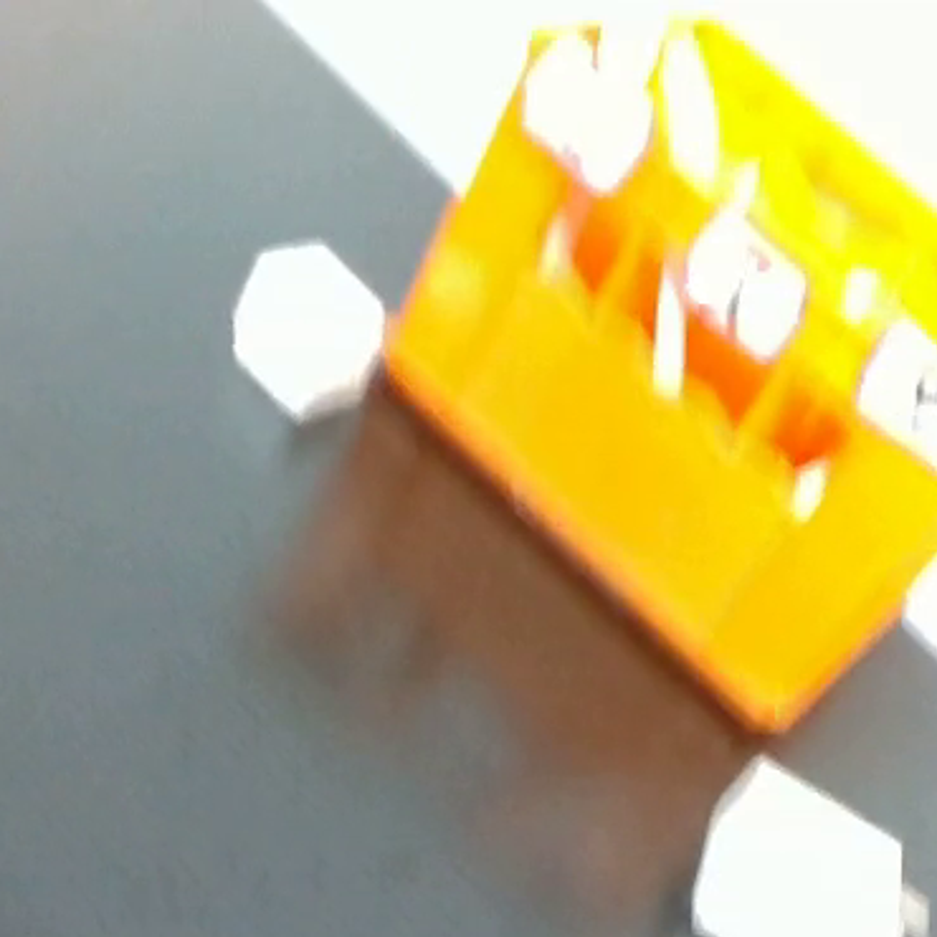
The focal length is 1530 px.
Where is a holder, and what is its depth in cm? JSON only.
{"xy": [629, 472], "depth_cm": 53.1}
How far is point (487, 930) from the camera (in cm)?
41.7
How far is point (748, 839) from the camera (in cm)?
45.8
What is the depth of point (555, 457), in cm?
54.4
